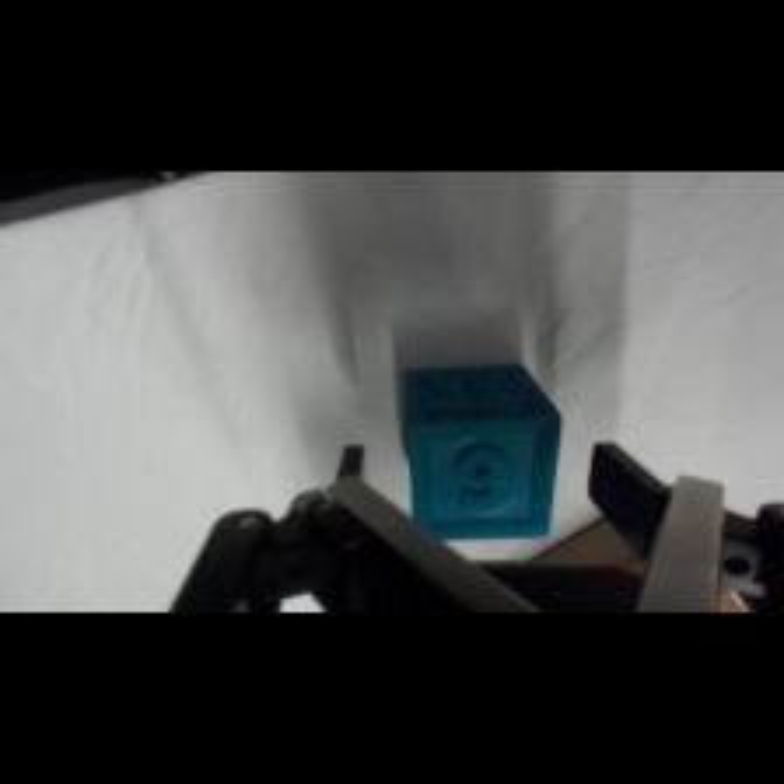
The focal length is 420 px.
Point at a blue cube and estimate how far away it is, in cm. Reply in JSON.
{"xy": [484, 446], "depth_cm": 15.9}
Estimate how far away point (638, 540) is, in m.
0.121
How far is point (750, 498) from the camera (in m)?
0.222
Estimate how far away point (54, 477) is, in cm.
22.7
